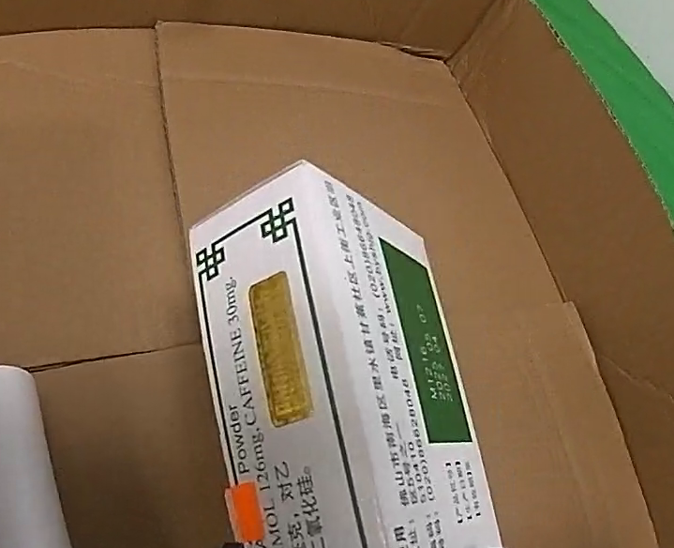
The white bottle at (23, 539) lies at roughly 10.0 cm from the camera.
Point (88, 84) lies at roughly 22.0 cm from the camera.
Between the white medicine box at (351, 510) and the cardboard carton at (627, 213), the one closer to the camera is the white medicine box.
By my estimate, point (283, 537) is 10.6 cm from the camera.
Between point (561, 31) and point (619, 394), the one more in the foreground is point (619, 394).
